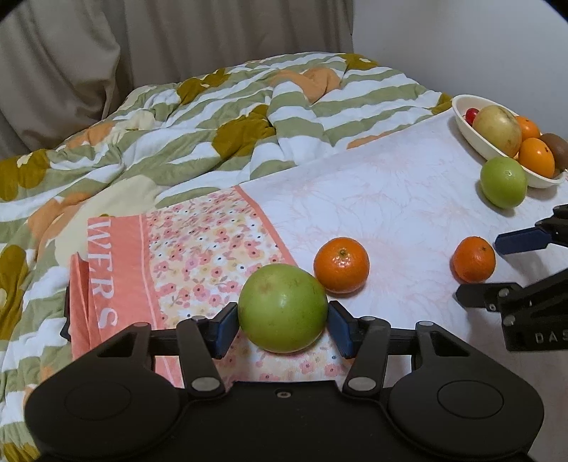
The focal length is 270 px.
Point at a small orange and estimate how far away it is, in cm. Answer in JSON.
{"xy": [342, 265], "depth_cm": 16.1}
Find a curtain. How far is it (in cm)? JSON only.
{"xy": [107, 53], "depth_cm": 61.9}
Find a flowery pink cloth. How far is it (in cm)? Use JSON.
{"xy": [199, 256], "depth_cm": 20.5}
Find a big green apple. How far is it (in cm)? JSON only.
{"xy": [283, 308], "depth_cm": 12.9}
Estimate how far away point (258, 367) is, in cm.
15.6
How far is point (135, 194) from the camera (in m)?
0.495
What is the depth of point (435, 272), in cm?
18.0
